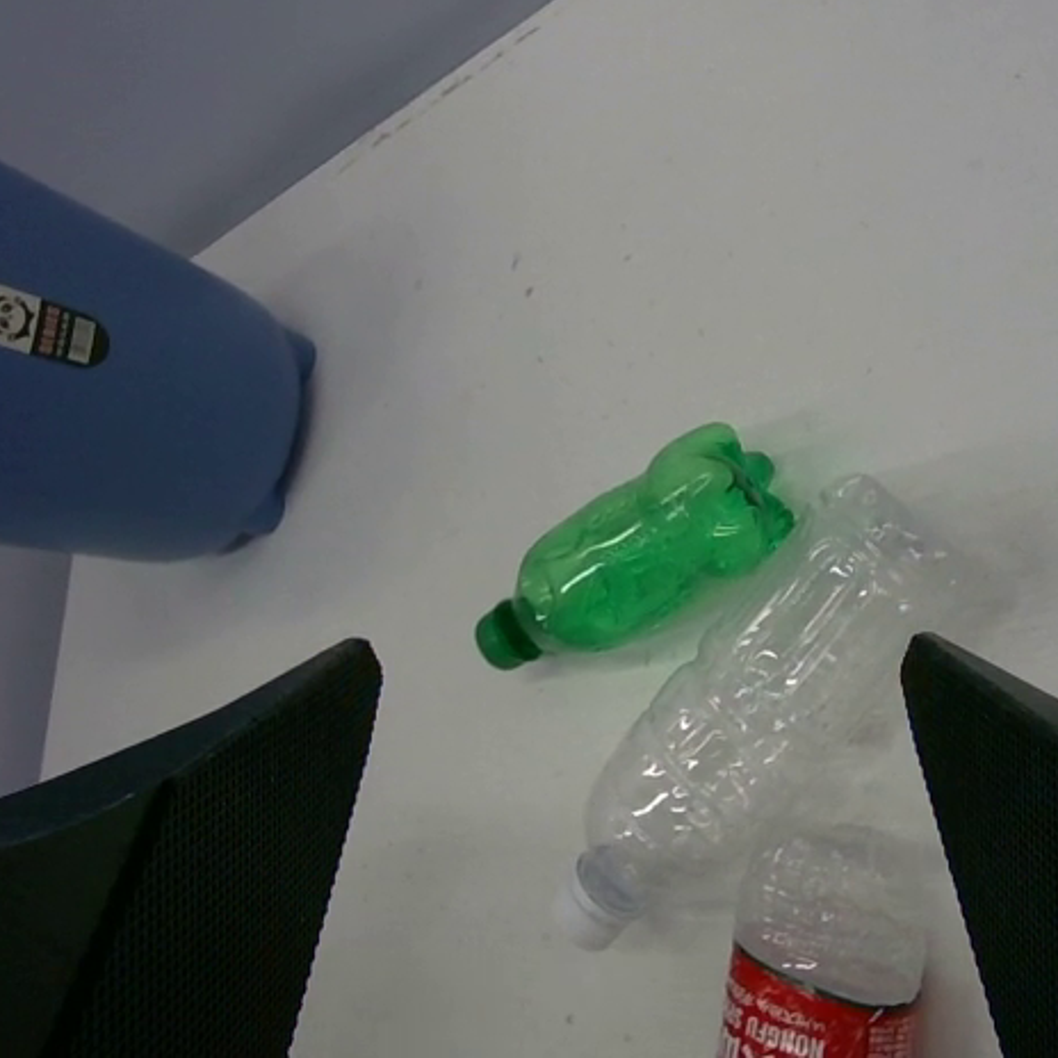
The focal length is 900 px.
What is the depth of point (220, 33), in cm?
61.9
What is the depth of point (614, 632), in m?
0.384
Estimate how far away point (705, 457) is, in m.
0.351
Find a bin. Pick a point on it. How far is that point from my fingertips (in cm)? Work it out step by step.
Where the fingertips would meet: at (641, 633), depth ≈ 14.9 cm
Bin: at (85, 386), depth ≈ 48.5 cm
Ahead = object depth − fingertip depth = 48.5 − 14.9 = 33.6 cm
Right of the fingertips ≈ -30.7 cm
Down from the fingertips ≈ -9.4 cm
Total distance = √(ahead² + right² + down²) = √(33.6² + (-30.7)² + (-9.4)²) = 46.5 cm
